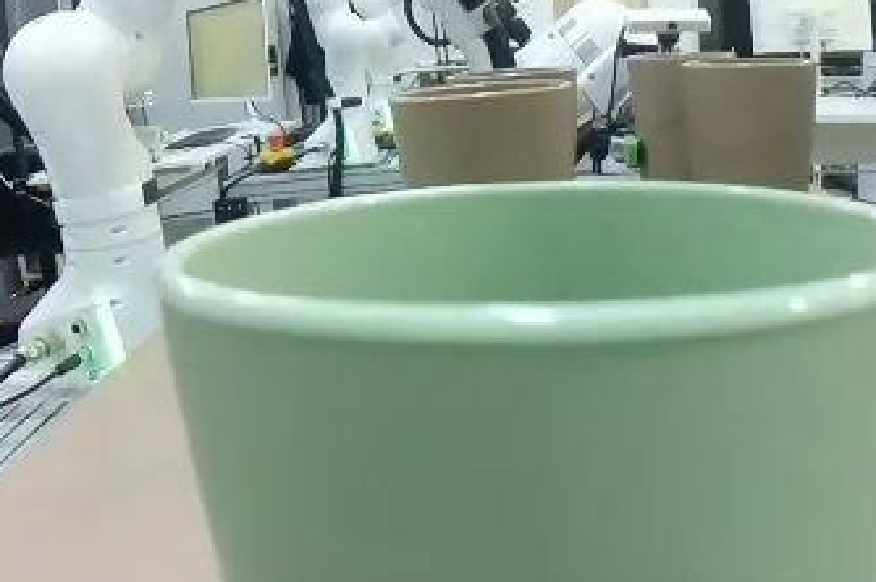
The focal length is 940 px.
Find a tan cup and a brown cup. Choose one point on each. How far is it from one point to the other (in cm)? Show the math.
Tan cup: at (494, 129), depth ≈ 40.2 cm
Brown cup: at (751, 108), depth ≈ 53.8 cm
Offset across the image ≈ 15.9 cm
Depth offset = 53.8 − 40.2 = 13.6 cm
Total distance = √(offset across the image² + depth offset²) = √(15.9² + 13.6²) = 20.9 cm
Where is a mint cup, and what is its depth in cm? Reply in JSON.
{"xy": [557, 452], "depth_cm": 6.1}
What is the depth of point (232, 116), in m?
3.65
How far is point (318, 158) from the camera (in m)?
2.52
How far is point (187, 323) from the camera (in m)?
0.07
